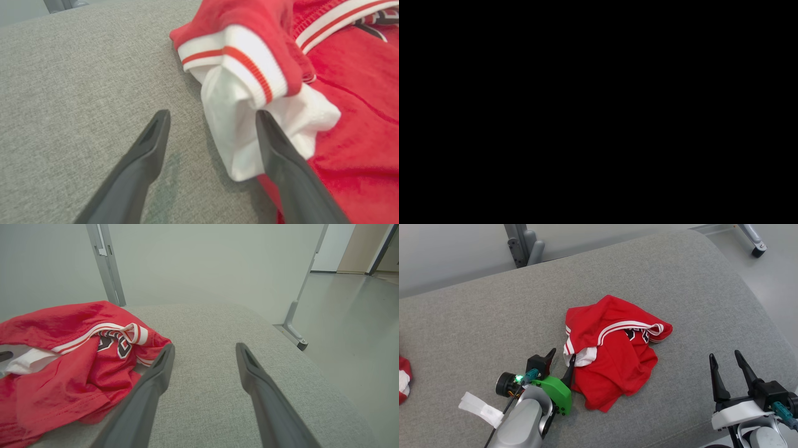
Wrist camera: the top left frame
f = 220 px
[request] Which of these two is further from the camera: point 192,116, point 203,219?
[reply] Point 192,116, I'd say.
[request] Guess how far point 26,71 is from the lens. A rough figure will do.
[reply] I'd estimate 15 centimeters.
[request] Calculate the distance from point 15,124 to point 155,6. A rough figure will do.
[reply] Just about 17 centimeters.
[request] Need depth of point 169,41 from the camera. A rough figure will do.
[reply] About 19 centimeters.
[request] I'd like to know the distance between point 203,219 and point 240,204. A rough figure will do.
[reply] Around 2 centimeters.
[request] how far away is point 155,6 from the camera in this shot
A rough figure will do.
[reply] Point 155,6 sits about 23 centimeters away.
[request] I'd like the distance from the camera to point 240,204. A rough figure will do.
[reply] Roughly 11 centimeters.
